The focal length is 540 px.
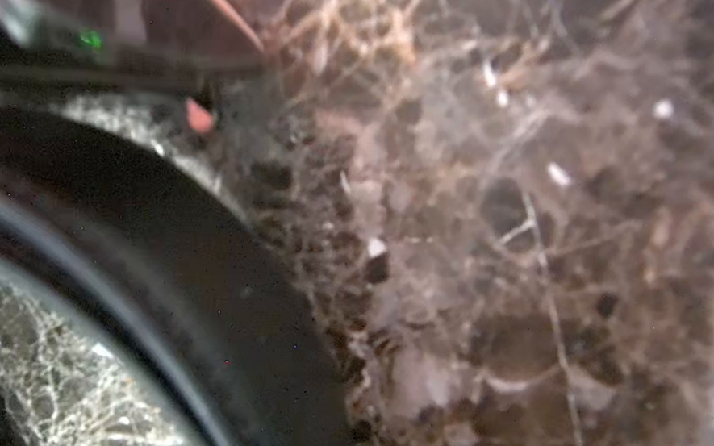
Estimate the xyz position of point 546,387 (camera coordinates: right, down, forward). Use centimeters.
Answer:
(2.7, 2.3, 8.0)

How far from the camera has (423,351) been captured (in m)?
0.086

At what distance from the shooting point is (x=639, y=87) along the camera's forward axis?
0.232 ft

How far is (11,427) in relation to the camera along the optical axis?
12.9 cm

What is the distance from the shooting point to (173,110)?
0.097m

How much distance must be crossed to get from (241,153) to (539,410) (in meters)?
0.061

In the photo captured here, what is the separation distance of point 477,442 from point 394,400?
14mm

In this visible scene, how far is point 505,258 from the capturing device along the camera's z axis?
0.079m

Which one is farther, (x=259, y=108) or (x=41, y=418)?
(x=41, y=418)

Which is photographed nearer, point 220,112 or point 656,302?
point 656,302

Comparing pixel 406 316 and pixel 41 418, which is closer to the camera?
pixel 406 316

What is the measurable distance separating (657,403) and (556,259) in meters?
0.022

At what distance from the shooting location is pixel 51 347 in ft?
0.388

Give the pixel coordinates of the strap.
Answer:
(210,271)

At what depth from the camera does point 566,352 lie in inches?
3.06

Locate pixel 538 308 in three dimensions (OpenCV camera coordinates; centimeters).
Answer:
(2.5, 1.2, 7.8)

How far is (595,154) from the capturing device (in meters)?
0.073

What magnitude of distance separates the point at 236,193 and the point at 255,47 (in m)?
0.023
